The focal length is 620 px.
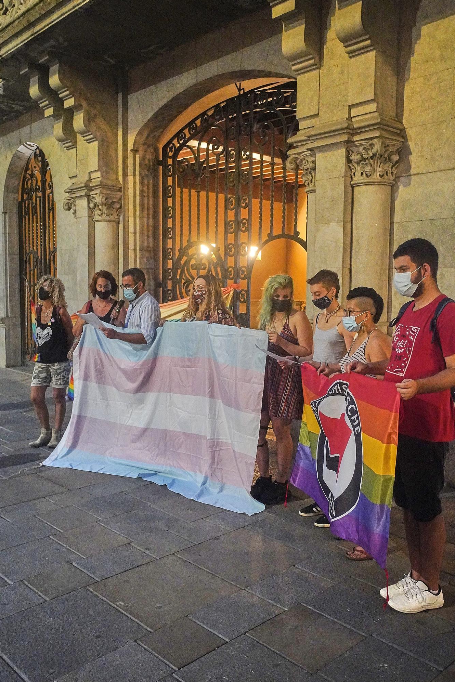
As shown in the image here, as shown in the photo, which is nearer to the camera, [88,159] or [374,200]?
[374,200]

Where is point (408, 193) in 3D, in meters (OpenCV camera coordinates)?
(1.68, -1.37, 5.72)

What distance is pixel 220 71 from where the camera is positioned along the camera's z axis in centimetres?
761

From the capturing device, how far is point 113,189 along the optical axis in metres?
9.14

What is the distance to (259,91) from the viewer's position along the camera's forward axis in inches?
307

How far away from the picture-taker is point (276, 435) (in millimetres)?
4926

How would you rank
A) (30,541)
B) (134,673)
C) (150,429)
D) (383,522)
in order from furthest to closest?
(150,429) > (30,541) > (383,522) > (134,673)

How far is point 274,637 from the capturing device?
2957 mm

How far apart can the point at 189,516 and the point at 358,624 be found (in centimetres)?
173

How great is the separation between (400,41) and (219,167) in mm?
3681

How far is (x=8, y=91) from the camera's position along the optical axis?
33.3 feet

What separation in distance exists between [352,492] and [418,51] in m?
4.18

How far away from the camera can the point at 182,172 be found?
29.8ft

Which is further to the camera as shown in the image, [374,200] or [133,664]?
[374,200]

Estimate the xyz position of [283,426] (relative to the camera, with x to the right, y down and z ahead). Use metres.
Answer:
(0.44, 0.68, 4.87)

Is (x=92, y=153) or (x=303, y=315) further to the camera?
(x=92, y=153)

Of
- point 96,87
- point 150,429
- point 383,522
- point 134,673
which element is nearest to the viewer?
point 134,673

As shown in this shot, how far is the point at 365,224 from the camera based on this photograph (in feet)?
19.2

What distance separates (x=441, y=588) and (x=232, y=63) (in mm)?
6337

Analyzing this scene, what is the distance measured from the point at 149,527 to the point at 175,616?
4.04ft

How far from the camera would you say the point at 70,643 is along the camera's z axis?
9.43 ft

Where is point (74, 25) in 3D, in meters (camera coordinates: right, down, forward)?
(-1.88, -3.87, 7.56)

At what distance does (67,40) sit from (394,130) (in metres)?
4.75
